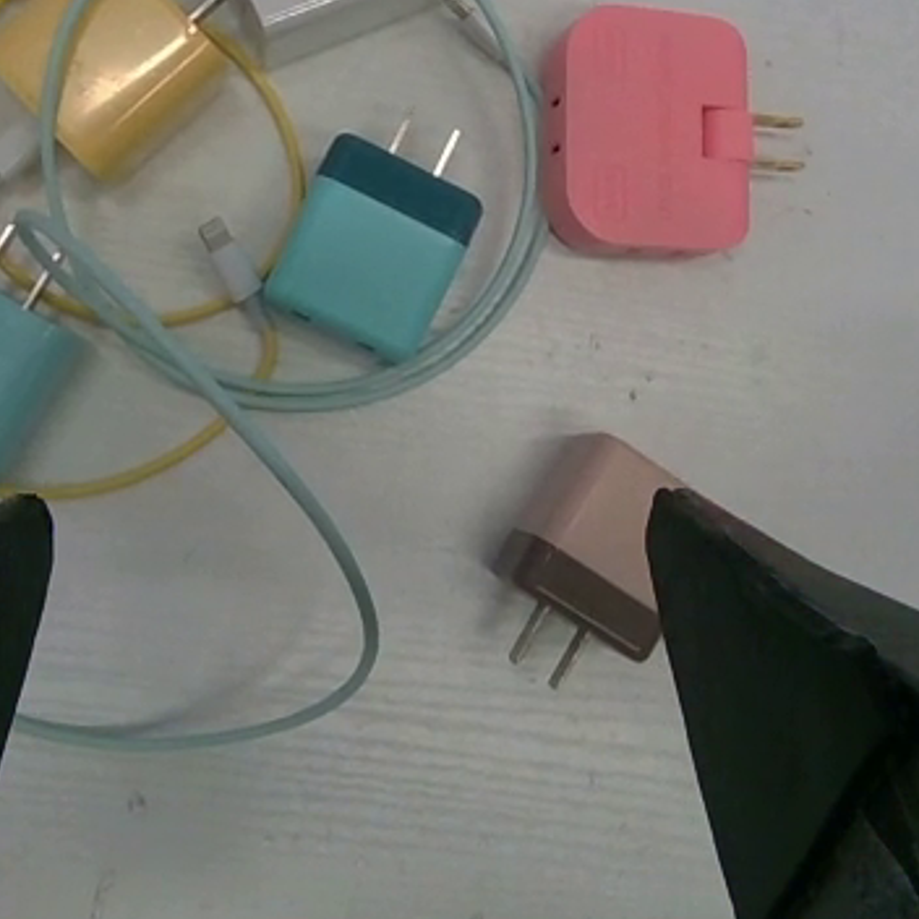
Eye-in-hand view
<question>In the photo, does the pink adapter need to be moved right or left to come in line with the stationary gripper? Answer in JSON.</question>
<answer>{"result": "left"}</answer>
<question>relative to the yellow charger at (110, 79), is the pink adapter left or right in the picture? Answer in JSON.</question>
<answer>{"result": "right"}</answer>
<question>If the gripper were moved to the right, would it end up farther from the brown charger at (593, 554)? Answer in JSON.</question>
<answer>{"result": false}</answer>
